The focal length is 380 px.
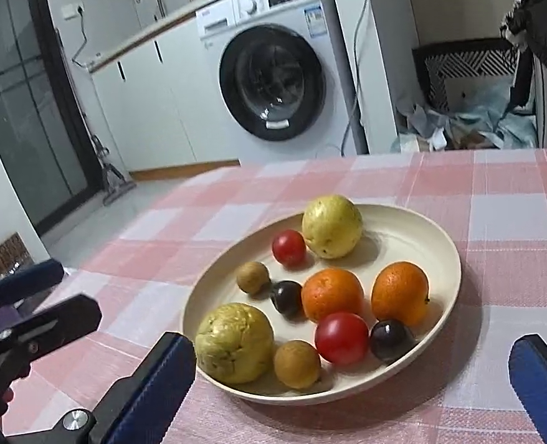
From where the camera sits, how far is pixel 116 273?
42.4 centimetres

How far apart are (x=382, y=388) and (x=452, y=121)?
51.36 inches

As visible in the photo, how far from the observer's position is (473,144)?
1.25 meters

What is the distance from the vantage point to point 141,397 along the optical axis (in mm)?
81

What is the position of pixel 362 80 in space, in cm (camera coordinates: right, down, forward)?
(29.7, -50.5, 125.8)

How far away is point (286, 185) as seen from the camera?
0.48 m

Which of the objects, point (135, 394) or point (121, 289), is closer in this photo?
point (135, 394)

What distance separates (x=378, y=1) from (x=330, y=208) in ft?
3.91

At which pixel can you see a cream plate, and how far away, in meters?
[438, 233], 0.248 meters

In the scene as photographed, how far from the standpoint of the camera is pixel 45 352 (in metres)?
0.14

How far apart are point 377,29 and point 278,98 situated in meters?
0.53

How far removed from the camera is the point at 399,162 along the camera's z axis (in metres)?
0.43

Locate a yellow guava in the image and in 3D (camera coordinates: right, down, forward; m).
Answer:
(332, 225), at (0.043, 0.003, 0.278)

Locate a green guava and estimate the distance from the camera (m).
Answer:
(235,342), 0.199 m

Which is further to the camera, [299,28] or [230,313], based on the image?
[299,28]

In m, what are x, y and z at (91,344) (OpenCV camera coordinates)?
(-0.176, 0.110, 0.318)

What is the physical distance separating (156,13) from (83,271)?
2381 millimetres

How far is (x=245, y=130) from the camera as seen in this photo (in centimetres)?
160.8

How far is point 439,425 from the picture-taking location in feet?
0.51

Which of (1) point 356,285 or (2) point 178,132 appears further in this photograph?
(2) point 178,132
